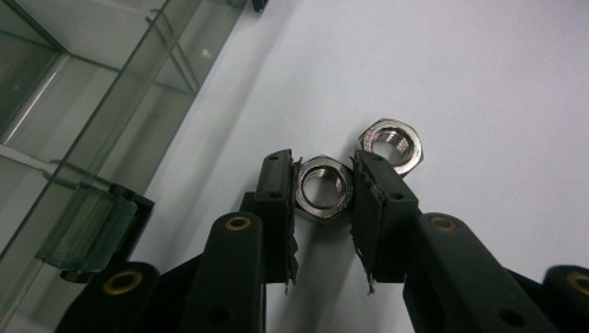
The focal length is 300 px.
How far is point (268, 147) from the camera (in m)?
0.117
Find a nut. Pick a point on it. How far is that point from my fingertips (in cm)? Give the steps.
Where the fingertips would meet: at (320, 186), depth: about 11.4 cm
Nut: at (389, 131), depth: about 10.8 cm
Forward = object depth - fingertip depth = 10.8 - 11.4 = -0.6 cm
Right of the fingertips: about 2.4 cm
Down from the fingertips: about -2.0 cm
Straight-line distance = sqrt(forward^2 + right^2 + down^2) = sqrt((-0.6)^2 + 2.4^2 + (-2.0)^2) = 3.2 cm
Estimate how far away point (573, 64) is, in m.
0.127
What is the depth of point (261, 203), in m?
0.072
